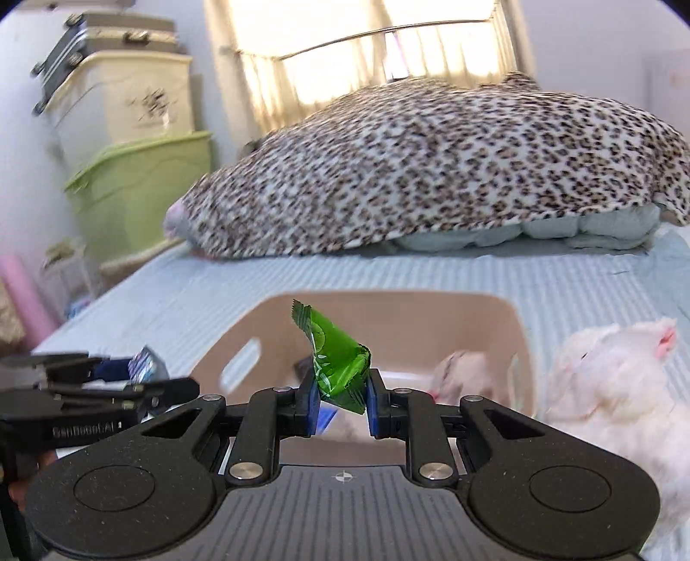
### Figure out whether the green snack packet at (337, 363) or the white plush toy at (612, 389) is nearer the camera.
the green snack packet

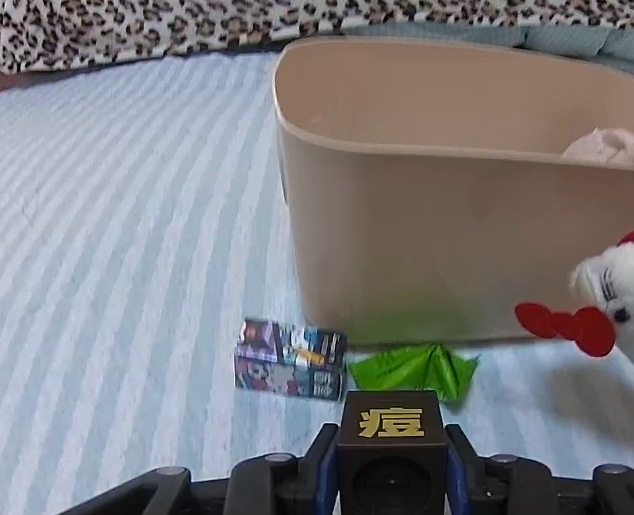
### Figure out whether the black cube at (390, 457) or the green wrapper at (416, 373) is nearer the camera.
the black cube

